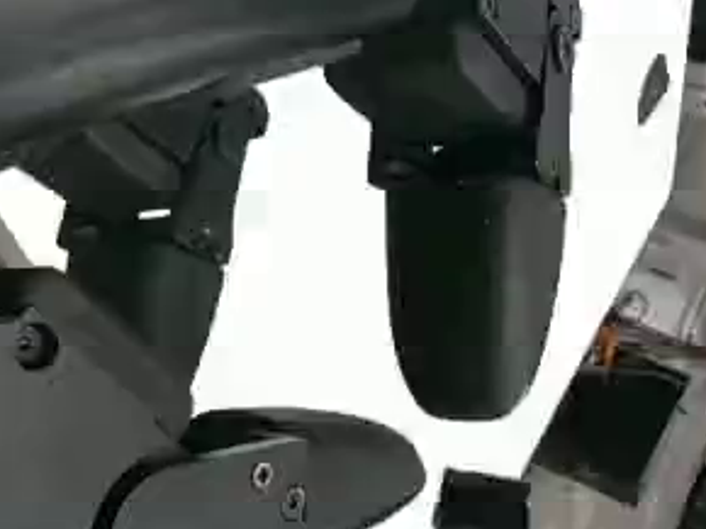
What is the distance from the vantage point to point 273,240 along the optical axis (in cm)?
35.4

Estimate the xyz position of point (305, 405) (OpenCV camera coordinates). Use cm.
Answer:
(-2.0, 6.1, 41.6)

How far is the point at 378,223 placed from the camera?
417 mm

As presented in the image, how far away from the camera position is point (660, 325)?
2456mm

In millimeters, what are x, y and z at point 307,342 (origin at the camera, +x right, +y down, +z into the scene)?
(-18, 32, 401)

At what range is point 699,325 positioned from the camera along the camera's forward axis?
7.926ft

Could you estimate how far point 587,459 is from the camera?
243.5 centimetres

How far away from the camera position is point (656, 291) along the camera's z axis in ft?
8.215

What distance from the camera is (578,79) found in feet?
1.871

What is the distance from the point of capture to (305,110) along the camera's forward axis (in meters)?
0.344

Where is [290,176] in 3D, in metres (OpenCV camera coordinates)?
(-0.022, -0.032, 0.350)

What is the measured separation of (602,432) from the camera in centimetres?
245.1
